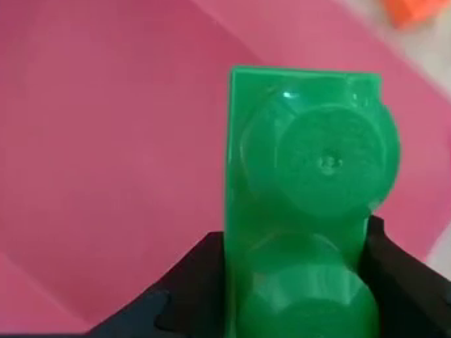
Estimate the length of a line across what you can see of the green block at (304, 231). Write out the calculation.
True size ≈ 2.8 cm
Edge pixels: (226, 228), (364, 234)
Size in the image = √((364 - 226)² + (234 - 228)²) = 138 px
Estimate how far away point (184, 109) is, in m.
0.225
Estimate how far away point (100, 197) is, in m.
0.210
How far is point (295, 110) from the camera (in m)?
0.071
